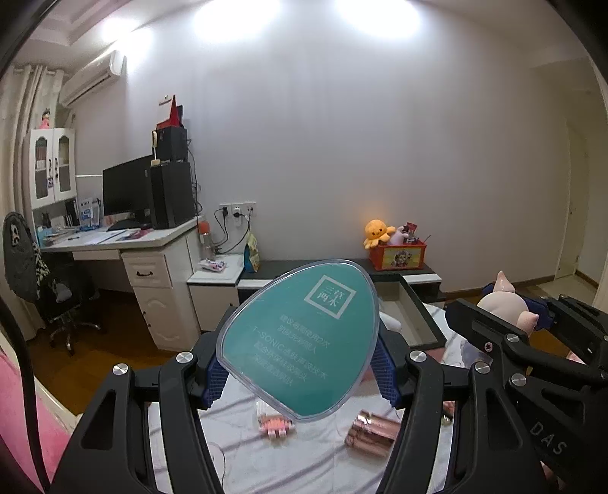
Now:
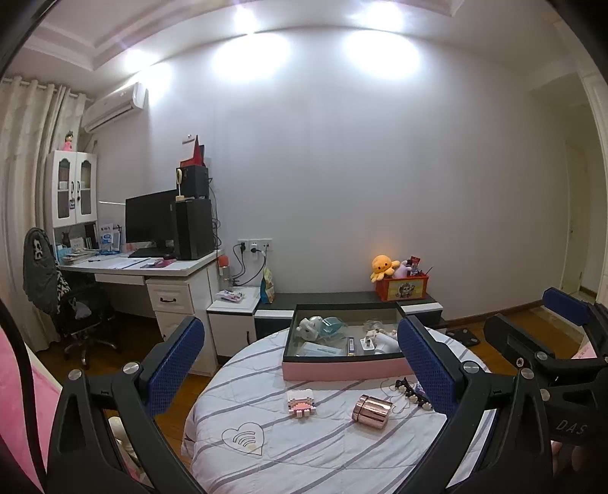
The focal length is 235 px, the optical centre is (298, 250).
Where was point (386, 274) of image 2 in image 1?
[381, 241]
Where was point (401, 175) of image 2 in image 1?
[397, 136]
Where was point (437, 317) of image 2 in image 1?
[435, 289]
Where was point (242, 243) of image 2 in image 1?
[224, 208]
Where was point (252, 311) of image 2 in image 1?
[234, 281]
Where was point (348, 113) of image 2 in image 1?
[339, 69]
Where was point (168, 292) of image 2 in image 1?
[144, 265]
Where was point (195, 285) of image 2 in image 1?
[172, 256]
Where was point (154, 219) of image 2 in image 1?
[131, 188]
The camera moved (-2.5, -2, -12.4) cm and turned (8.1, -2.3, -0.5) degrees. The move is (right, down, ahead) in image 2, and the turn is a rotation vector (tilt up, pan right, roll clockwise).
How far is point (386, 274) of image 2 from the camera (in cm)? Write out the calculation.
In image 1: (381, 241)
Lens distortion: small
Corrected for the turn = (381, 241) rotated by (-8.1, 2.3, 0.5) degrees = (392, 275)
Disparity in x = 392 - 386 = 6 px, too small to triangulate
Estimated depth ~ 138.2 cm
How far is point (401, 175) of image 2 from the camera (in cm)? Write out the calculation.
In image 1: (397, 136)
Lens distortion: too large to triangulate
Estimated depth ~ 144.4 cm
